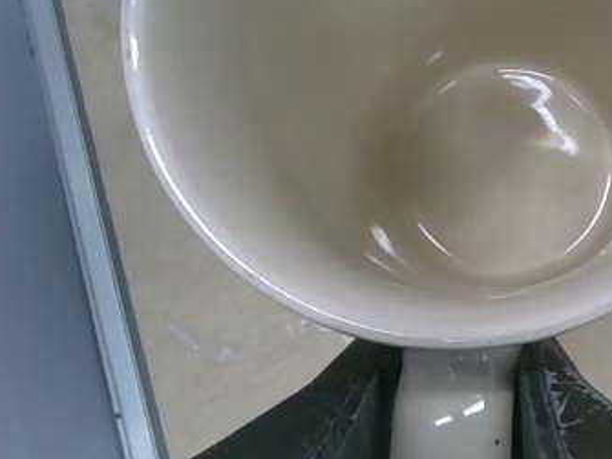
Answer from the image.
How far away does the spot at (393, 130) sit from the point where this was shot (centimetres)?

17.7 cm

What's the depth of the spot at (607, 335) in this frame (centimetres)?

24.8 cm

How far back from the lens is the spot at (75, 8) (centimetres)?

32.3 cm

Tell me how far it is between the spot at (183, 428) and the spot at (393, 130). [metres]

0.161 m

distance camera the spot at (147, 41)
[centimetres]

11.7 cm

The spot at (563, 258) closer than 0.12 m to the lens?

no

